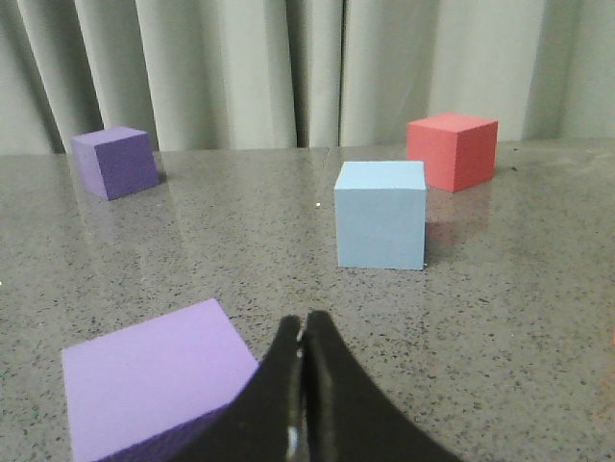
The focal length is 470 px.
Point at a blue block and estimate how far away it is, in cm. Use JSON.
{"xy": [381, 196], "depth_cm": 31.5}
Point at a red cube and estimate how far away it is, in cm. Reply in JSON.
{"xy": [454, 143], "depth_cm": 43.7}
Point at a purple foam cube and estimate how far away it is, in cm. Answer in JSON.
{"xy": [148, 384], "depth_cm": 16.1}
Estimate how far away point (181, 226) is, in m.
0.422
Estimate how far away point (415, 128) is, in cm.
47.3
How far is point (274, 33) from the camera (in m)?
0.581
